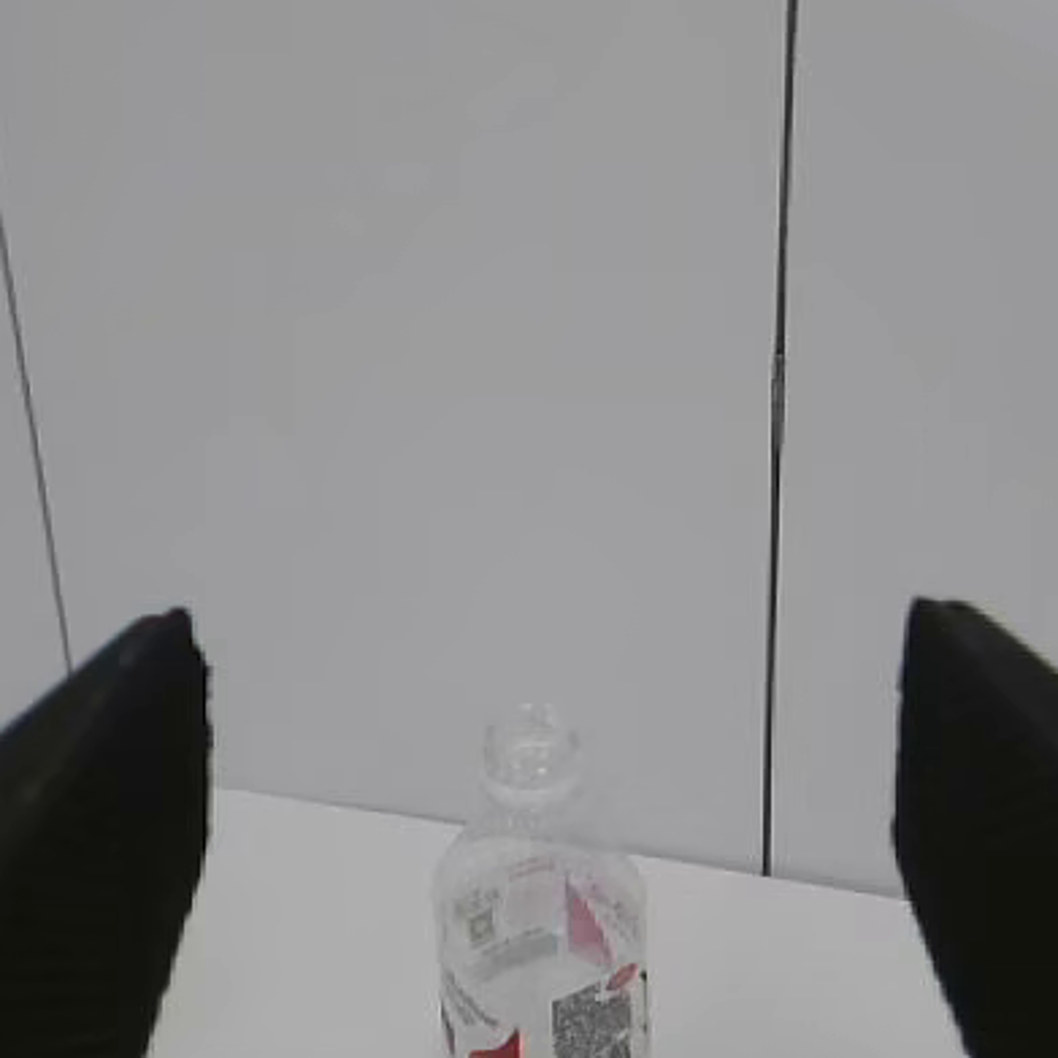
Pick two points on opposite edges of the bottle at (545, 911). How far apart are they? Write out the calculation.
True size ≈ 6.5 cm
Opposite edges: (437, 915), (645, 908)
Size in the image = sqrt((645 - 437)^2 + (915 - 908)^2) = 208 px
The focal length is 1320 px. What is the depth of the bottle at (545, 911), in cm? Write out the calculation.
Distance from the camera = focal length * true size / size in the image = 1320 * 6.5 / 208 = 41.2 cm
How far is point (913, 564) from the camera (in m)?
0.577
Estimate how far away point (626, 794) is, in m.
0.660
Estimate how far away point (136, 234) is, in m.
0.625
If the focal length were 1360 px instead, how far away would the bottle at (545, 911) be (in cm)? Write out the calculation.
Distance from the camera = focal length * true size / size in the image = 1360 * 6.5 / 208 = 42.5 cm
